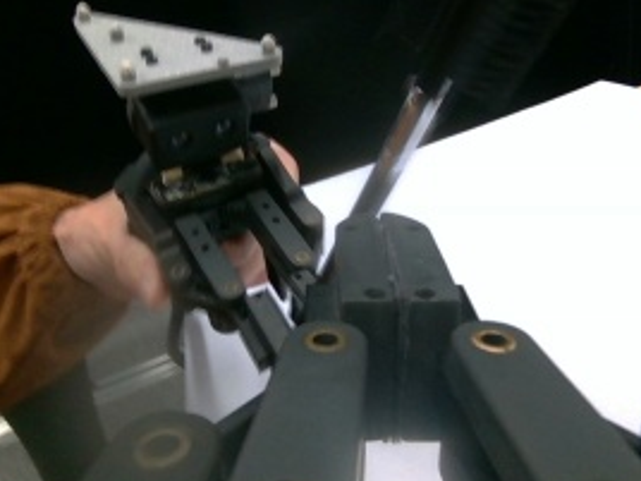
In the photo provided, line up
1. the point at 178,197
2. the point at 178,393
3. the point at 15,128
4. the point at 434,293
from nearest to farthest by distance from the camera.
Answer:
the point at 434,293 → the point at 178,197 → the point at 15,128 → the point at 178,393

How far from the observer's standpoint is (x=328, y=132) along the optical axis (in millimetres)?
1153

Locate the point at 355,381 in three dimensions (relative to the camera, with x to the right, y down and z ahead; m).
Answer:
(0.004, 0.017, 0.063)

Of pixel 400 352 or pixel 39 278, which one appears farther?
pixel 39 278

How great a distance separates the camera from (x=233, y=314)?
191mm

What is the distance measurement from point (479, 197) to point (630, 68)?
1.003 metres

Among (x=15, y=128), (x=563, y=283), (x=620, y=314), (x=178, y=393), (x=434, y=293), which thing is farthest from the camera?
(x=178, y=393)

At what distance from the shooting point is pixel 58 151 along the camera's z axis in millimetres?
1091

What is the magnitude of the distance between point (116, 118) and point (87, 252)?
90.5 centimetres

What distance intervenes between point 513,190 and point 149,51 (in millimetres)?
329

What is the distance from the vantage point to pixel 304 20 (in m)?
1.041

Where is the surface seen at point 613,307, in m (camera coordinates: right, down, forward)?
(0.172, 0.039, 0.301)

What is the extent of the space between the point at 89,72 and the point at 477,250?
945 mm

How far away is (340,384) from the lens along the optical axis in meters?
0.063

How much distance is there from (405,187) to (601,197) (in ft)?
0.553

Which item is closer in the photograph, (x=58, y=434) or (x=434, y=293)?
(x=434, y=293)

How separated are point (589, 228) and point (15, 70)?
107.0 cm

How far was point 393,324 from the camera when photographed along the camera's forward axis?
0.083m

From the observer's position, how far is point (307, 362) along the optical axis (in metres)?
0.067

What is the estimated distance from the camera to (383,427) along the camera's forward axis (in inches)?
3.51

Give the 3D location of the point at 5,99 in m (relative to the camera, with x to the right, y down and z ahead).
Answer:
(-0.624, -0.281, 1.031)

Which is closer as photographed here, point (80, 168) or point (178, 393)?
point (80, 168)

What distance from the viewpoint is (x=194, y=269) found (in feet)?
0.661
